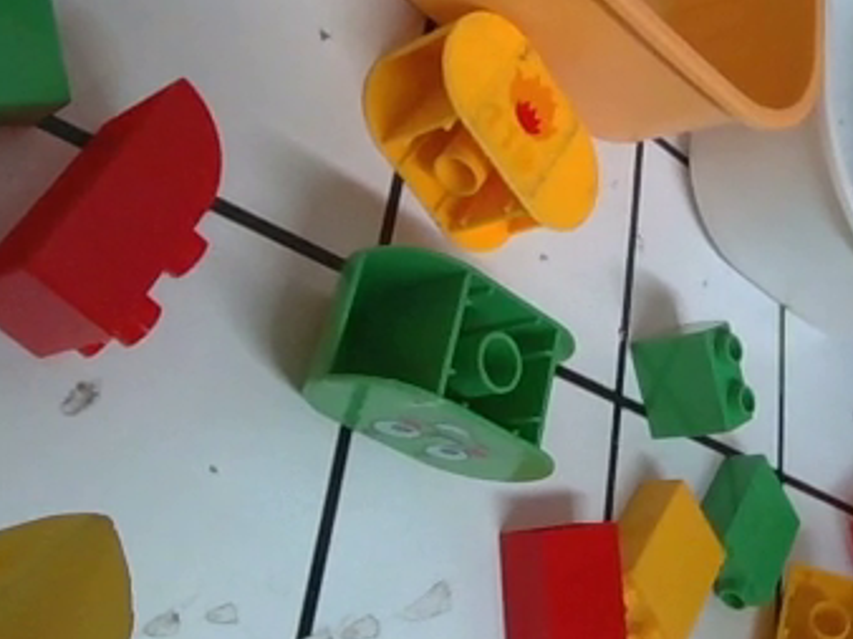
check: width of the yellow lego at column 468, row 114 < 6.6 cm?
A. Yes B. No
A.
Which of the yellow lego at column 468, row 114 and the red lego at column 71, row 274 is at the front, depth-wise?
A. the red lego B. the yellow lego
A.
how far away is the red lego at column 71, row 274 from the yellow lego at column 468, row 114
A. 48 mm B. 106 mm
B.
